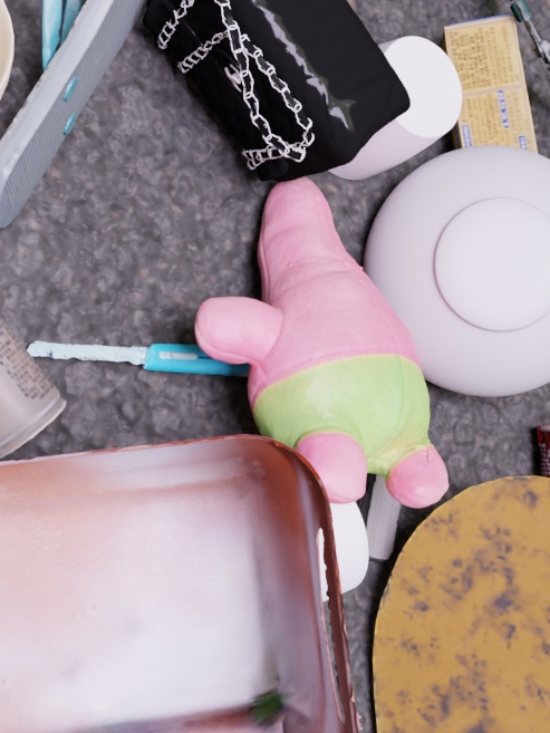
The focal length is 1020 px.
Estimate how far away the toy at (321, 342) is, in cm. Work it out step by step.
Edge pixels: (264, 202), (443, 496)
True size across the line of sight ≈ 21.3 cm
Size in pixels = sqrt((443 - 264)^2 + (496 - 202)^2) = 344 px
Distance = focal length * true size / size in pixels = 1020 * 21.3 / 344 = 63.2 cm
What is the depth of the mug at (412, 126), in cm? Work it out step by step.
Edge pixels: (422, 37), (364, 179)
True size across the line of sight ≈ 10.6 cm
Size in pixels = sqrt((422 - 364)^2 + (179 - 37)^2) = 153 px
Distance = focal length * true size / size in pixels = 1020 * 10.6 / 153 = 70.7 cm
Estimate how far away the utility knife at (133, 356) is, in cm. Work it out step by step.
Edge pixels: (27, 351), (248, 365)
True size across the line of sight ≈ 13.6 cm
Size in pixels = sqrt((248 - 27)^2 + (365 - 351)^2) = 221 px
Distance = focal length * true size / size in pixels = 1020 * 13.6 / 221 = 62.8 cm
